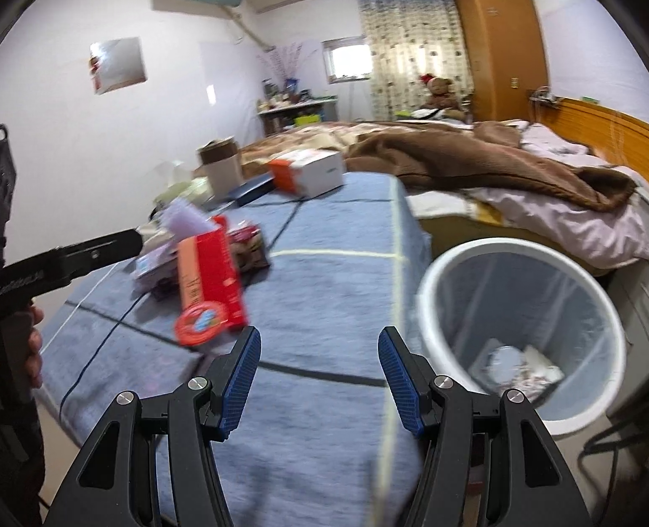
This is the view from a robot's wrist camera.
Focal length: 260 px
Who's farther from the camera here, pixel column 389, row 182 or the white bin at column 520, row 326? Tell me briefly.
Pixel column 389, row 182 is further.
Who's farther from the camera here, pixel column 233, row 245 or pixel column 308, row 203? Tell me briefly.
Pixel column 308, row 203 is further.
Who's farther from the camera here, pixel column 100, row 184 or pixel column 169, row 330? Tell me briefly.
Pixel column 100, row 184 is further.
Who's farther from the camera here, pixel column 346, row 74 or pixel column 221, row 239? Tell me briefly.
Pixel column 346, row 74 is further.
